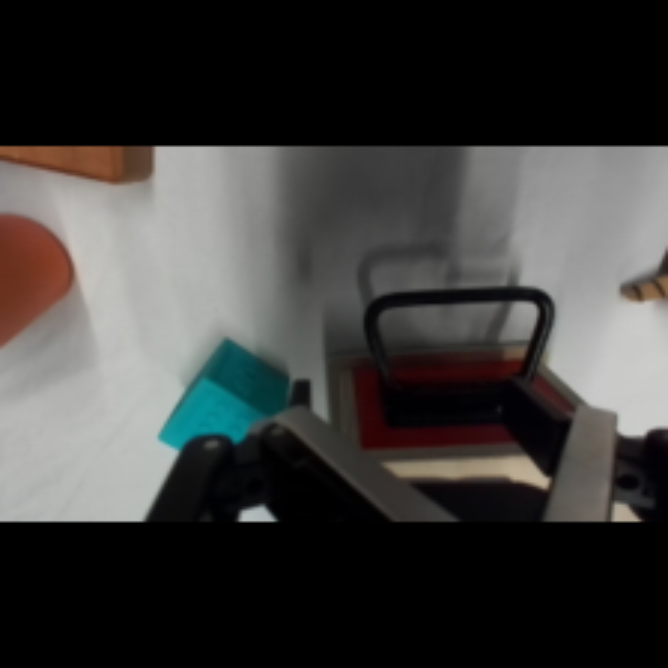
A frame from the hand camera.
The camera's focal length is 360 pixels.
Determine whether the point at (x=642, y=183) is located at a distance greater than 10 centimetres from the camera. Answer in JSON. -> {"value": true}
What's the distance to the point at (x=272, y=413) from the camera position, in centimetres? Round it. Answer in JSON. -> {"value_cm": 22}
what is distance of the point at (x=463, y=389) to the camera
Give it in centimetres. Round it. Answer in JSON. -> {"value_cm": 21}
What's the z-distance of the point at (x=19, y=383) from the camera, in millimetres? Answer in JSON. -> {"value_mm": 263}
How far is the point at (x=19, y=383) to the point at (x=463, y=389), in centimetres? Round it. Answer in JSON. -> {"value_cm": 31}
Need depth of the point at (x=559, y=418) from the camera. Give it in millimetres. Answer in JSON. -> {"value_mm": 113}
